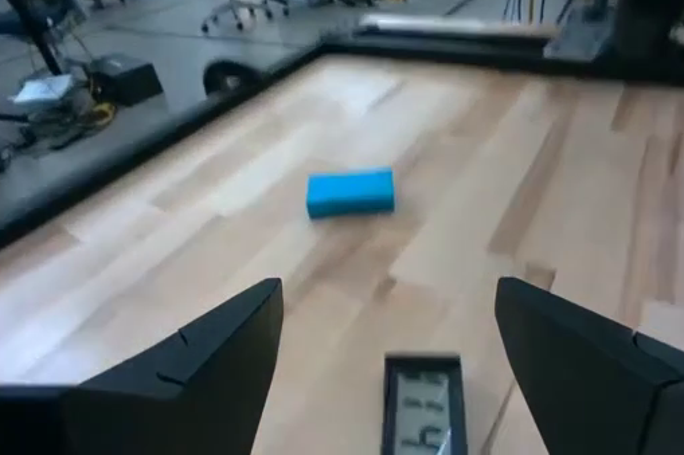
If they were matching objects, which would take up more pixels in this wrist-camera shot, the rectangle or the teal block at column 351, row 193?
a) the rectangle
b) the teal block
a) the rectangle
Is it true that the teal block at column 351, row 193 is closer to the camera than the rectangle?
a) yes
b) no
b) no
